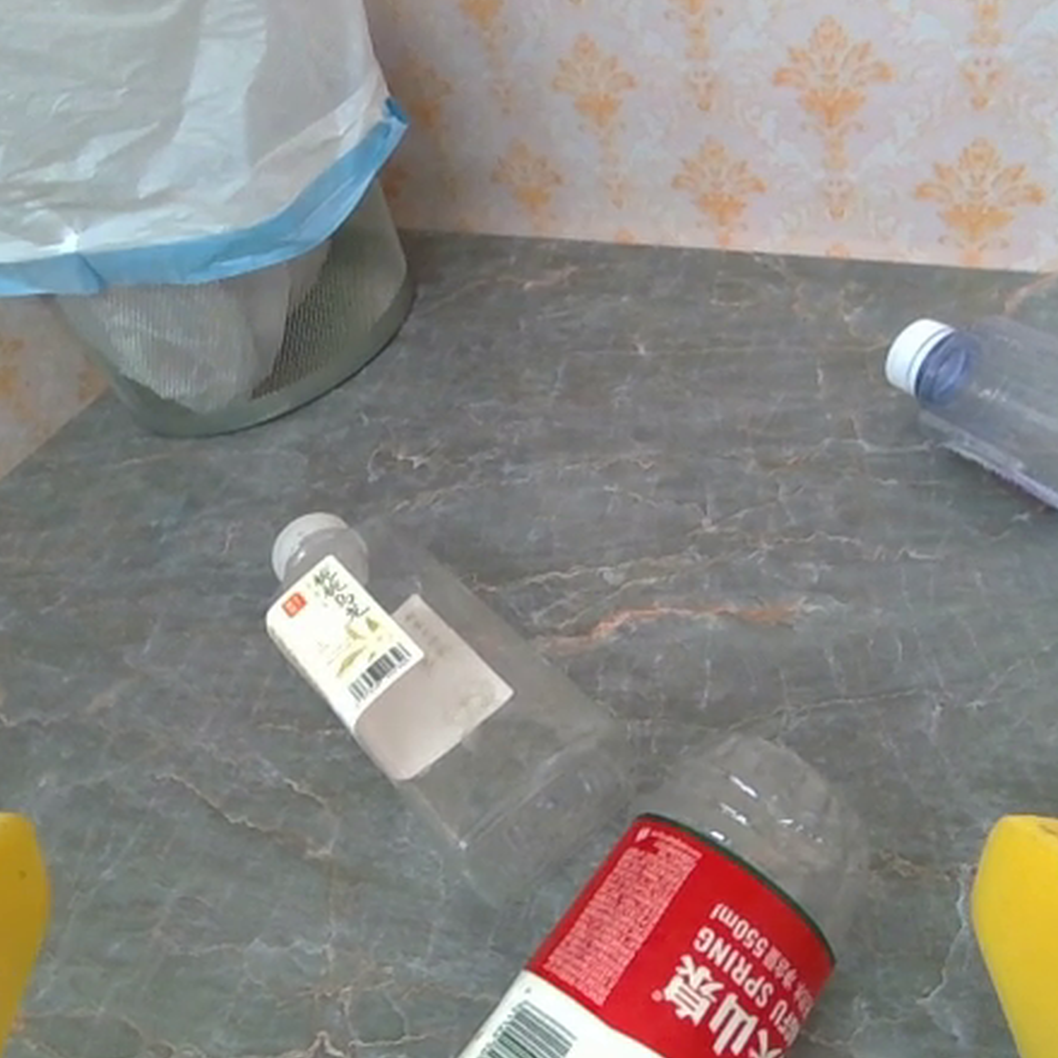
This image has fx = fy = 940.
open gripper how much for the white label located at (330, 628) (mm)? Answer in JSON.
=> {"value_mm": 38}
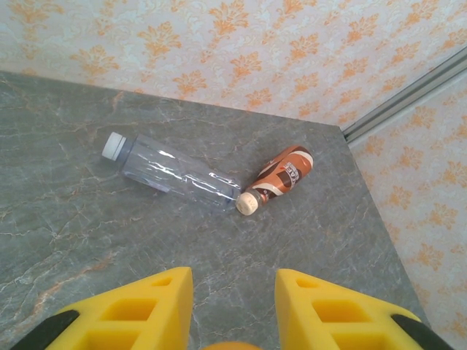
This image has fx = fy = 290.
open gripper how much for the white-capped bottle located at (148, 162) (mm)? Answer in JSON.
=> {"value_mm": 54}
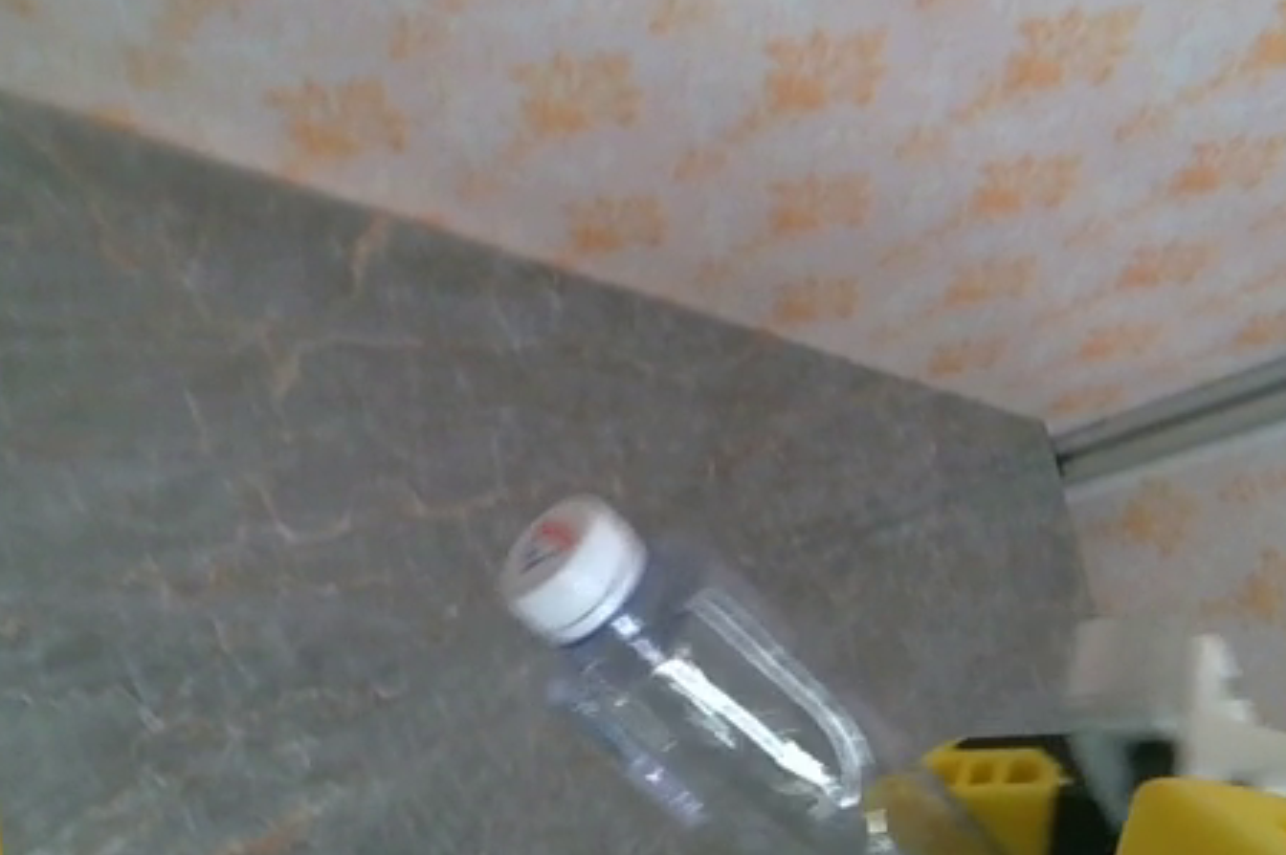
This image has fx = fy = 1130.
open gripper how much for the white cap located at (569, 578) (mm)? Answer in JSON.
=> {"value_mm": 33}
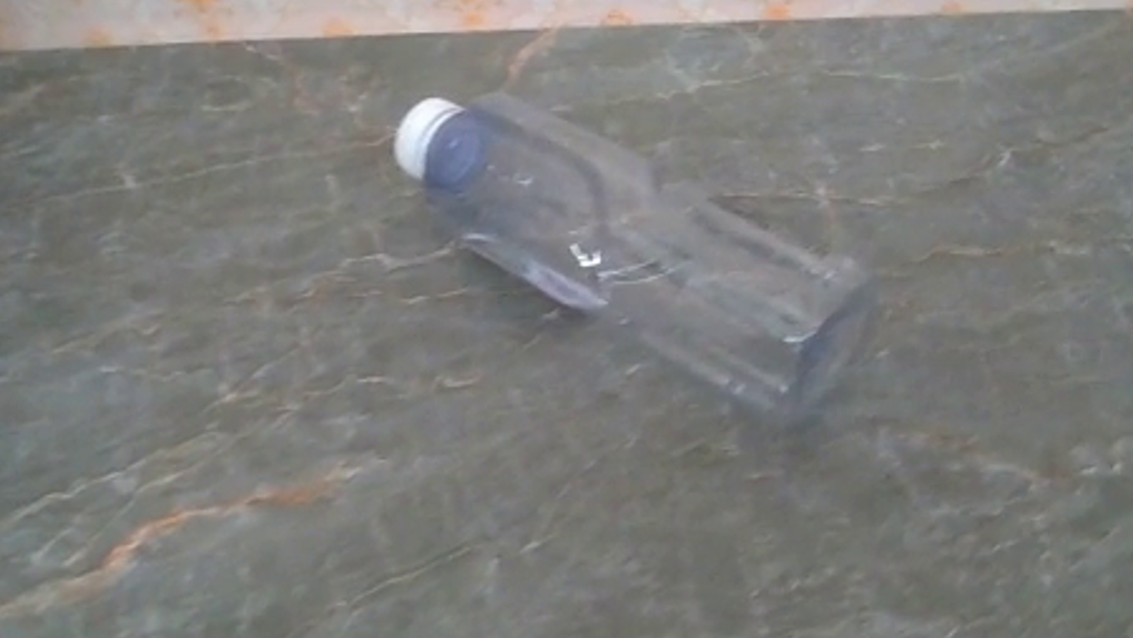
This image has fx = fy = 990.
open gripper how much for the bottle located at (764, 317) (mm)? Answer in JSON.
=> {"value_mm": 50}
